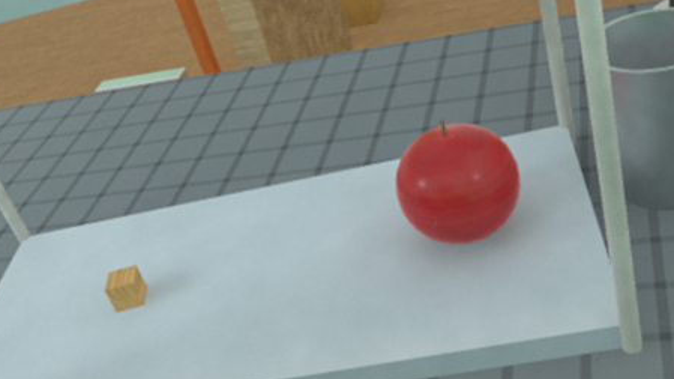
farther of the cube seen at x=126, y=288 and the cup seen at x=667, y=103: the cube
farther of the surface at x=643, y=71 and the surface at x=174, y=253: the surface at x=174, y=253
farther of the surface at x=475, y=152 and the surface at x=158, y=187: the surface at x=158, y=187
